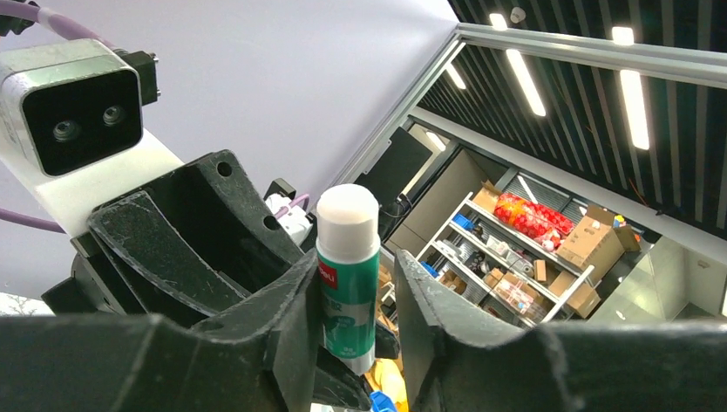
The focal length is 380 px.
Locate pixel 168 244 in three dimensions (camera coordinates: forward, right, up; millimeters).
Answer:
(144, -75, -15)

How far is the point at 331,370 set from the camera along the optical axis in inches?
5.32

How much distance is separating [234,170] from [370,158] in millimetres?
720

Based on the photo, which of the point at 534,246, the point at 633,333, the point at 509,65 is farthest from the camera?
the point at 534,246

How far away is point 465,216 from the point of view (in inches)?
177.75

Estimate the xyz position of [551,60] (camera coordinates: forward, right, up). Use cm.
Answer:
(283.7, 142.9, 110.3)

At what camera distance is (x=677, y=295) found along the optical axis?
4.05 metres

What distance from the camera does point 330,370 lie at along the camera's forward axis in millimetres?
135

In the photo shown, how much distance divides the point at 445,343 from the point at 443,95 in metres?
5.07

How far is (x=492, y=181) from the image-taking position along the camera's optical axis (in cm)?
462.8

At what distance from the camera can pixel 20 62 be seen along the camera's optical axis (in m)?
0.13

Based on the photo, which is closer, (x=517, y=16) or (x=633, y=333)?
(x=633, y=333)

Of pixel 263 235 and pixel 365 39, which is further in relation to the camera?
pixel 365 39

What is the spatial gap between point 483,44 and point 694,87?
86.94 inches

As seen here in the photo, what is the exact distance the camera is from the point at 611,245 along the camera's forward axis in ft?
11.31

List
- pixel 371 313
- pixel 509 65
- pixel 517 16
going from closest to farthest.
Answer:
1. pixel 371 313
2. pixel 517 16
3. pixel 509 65

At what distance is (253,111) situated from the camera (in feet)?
2.36

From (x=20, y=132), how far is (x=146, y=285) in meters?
0.07

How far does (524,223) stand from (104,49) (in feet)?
13.34

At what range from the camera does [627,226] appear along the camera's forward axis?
3.35 meters

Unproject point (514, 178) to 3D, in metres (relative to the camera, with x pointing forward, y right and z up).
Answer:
(4.528, 1.830, 0.331)

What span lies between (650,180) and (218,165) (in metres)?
4.08
